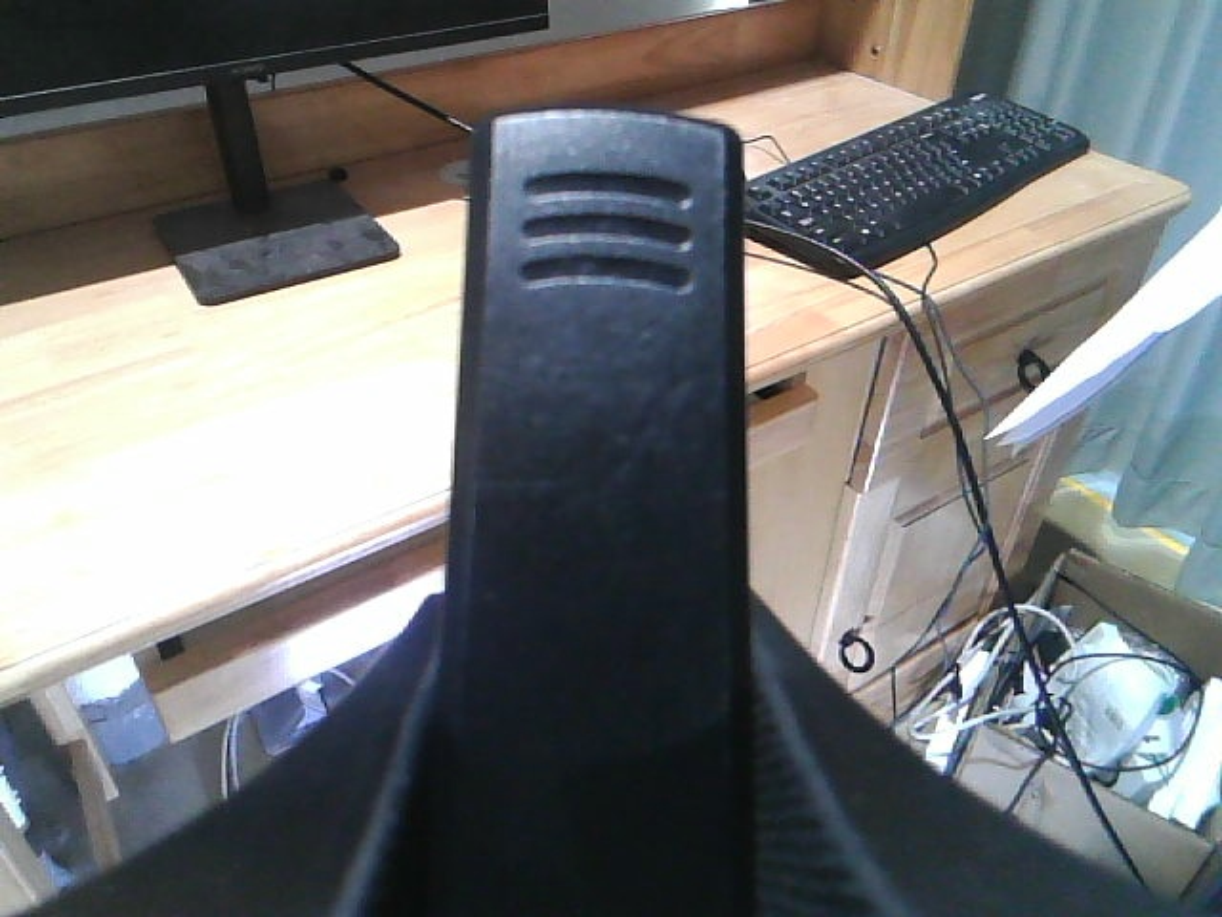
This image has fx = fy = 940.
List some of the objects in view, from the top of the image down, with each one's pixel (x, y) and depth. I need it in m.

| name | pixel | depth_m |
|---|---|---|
| black monitor | [54, 54] | 0.639 |
| blue curtain | [1142, 79] | 1.315 |
| black keyboard | [875, 197] | 0.856 |
| cardboard box | [1041, 799] | 1.274 |

